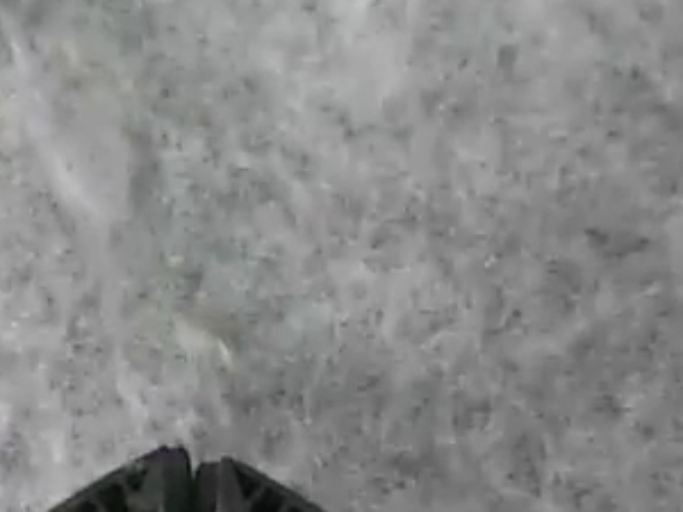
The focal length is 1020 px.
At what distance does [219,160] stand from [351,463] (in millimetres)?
45

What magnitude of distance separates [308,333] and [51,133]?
0.046m

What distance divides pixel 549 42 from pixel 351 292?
44mm

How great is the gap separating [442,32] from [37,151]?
0.059 m

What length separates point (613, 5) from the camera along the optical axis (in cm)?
14.6

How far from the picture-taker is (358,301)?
13.9 cm

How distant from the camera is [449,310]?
13.9 centimetres

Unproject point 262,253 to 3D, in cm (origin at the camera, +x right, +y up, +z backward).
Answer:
(-1.1, 0.0, -14.1)

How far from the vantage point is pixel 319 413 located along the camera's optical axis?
13.7 centimetres

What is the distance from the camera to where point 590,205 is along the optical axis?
0.466 ft

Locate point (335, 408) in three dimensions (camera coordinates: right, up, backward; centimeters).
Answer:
(-0.1, -2.1, -13.7)

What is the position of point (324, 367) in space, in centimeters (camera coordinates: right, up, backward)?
(-0.2, -1.5, -13.8)

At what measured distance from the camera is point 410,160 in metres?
0.143

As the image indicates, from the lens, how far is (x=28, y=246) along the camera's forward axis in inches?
5.53

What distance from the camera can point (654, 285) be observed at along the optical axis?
14.0 cm

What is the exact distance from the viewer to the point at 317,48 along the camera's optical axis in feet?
0.476
